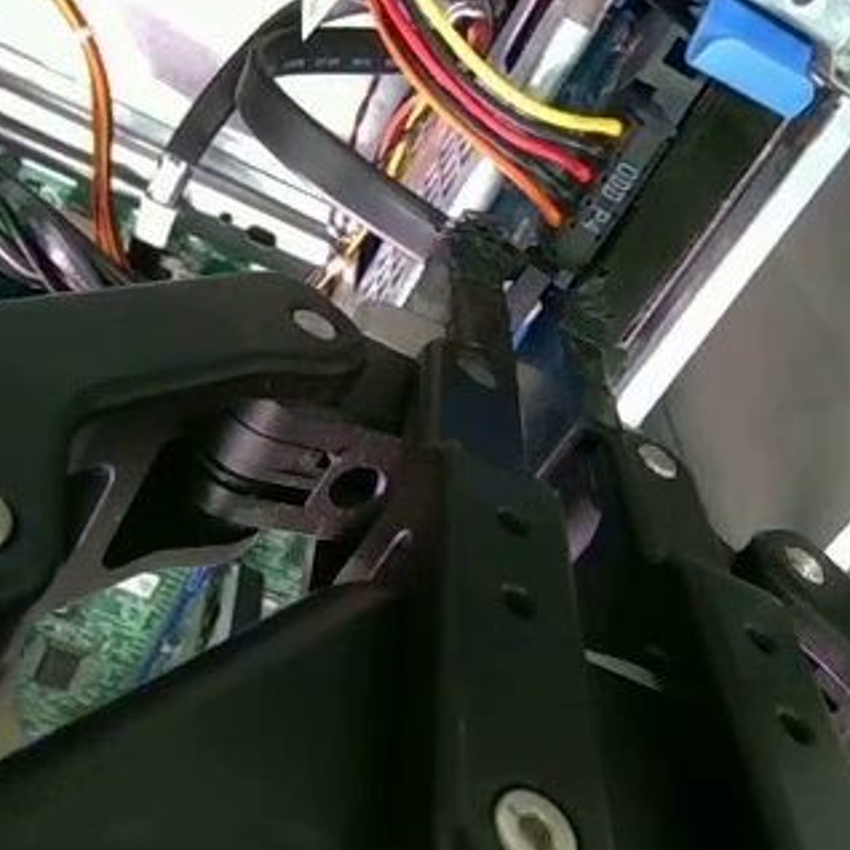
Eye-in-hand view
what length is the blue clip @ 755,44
It comes to about 1.8 cm.
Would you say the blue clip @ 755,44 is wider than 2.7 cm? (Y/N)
N
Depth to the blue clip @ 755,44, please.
Around 13.5 cm.
